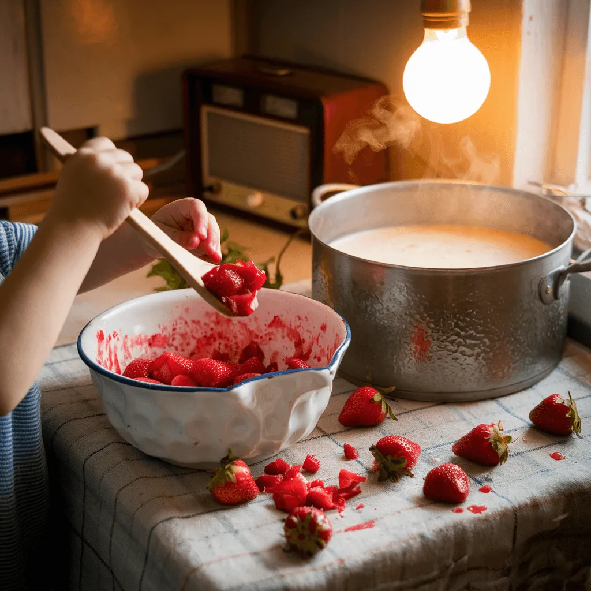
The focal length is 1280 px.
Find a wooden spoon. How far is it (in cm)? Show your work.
Position in the image: (152, 233)
Opposite edges: (42, 127), (233, 315)
Apparent span = sqrt((233 - 42)^2 + (315 - 127)^2) = 268 px
Real span ≈ 23.4 cm
Depth = focal length * real span / apparent span = 1280 * 23.4 / 268 = 111.8 cm
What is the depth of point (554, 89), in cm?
161.6
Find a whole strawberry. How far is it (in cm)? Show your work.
Position in the image: (365, 408)
Opposite edges: (339, 415), (388, 403)
Apparent span = sqrt((388 - 339)^2 + (415 - 403)^2) = 50 px
Real span ≈ 4.9 cm
Depth = focal length * real span / apparent span = 1280 * 4.9 / 50 = 125.4 cm
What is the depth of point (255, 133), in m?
1.849
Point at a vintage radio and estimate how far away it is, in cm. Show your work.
Position in the image: (273, 134)
Opposite edges: (184, 133), (386, 152)
Apparent span = sqrt((386 - 184)^2 + (152 - 133)^2) = 203 px
Real span ≈ 29.1 cm
Depth = focal length * real span / apparent span = 1280 * 29.1 / 203 = 183.5 cm
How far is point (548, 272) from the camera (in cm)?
127.0
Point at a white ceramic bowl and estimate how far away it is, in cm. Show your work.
Position in the image: (215, 410)
Opposite edges: (92, 378), (336, 371)
Apparent span = sqrt((336 - 92)^2 + (378 - 371)^2) = 244 px
Real span ≈ 21.9 cm
Depth = focal length * real span / apparent span = 1280 * 21.9 / 244 = 114.9 cm
